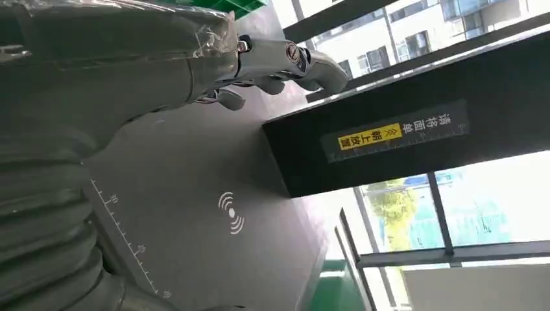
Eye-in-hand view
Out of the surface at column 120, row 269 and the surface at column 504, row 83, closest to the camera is the surface at column 120, row 269.
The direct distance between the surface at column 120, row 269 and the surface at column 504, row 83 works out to 14.4 in.
